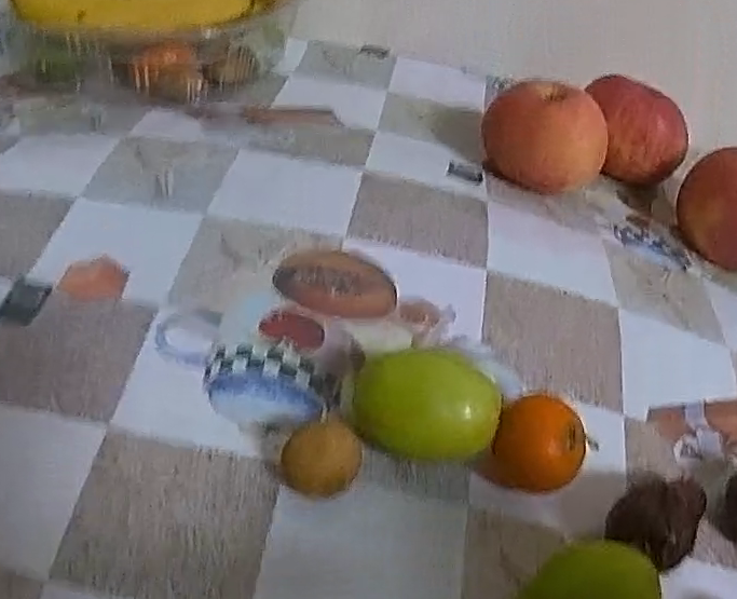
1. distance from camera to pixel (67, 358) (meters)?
About 0.236 meters from the camera.
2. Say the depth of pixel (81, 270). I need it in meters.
0.271 meters from the camera.
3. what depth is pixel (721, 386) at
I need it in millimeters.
About 284 millimeters.
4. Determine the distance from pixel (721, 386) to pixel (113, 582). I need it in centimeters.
It's about 27.3 centimeters.
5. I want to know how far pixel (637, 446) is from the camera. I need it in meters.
Estimated at 0.254 meters.
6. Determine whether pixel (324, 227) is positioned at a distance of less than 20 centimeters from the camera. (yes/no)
no
